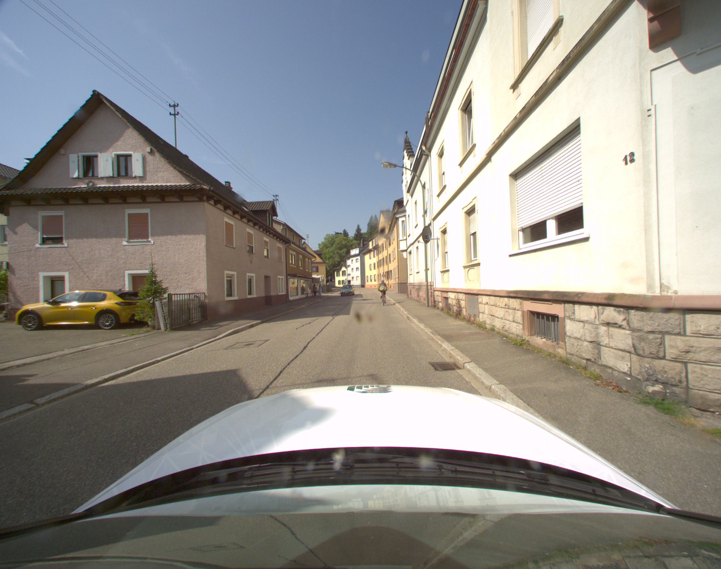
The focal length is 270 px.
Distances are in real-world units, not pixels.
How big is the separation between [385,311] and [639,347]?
37.7 feet

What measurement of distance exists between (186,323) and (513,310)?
11427mm

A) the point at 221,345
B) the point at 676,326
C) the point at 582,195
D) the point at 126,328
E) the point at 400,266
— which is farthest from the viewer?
the point at 400,266

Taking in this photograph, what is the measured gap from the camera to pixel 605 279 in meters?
3.62

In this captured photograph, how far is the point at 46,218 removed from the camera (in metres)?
11.8

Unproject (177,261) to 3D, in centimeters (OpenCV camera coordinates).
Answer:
(-822, -92, 1178)

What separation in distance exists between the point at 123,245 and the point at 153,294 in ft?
12.6

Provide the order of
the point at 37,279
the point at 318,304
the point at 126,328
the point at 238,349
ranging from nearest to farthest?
the point at 238,349 < the point at 126,328 < the point at 37,279 < the point at 318,304

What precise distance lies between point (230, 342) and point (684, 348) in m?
9.24

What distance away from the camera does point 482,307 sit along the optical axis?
309 inches

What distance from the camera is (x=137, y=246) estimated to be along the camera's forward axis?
463 inches

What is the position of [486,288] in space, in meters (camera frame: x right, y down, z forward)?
(3.38, 0.16, 7.50)

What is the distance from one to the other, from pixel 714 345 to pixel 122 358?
999 cm

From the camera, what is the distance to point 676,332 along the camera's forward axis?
9.54ft

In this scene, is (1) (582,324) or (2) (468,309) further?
(2) (468,309)

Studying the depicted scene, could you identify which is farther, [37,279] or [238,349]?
[37,279]

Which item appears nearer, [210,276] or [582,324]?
[582,324]

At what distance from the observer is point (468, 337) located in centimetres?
661

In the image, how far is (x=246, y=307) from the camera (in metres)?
15.7

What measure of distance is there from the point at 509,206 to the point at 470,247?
3.20 meters

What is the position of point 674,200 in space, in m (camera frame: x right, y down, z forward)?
(3.39, -0.89, 2.95)

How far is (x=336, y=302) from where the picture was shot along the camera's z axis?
72.8ft

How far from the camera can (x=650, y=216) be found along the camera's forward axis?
3083 millimetres
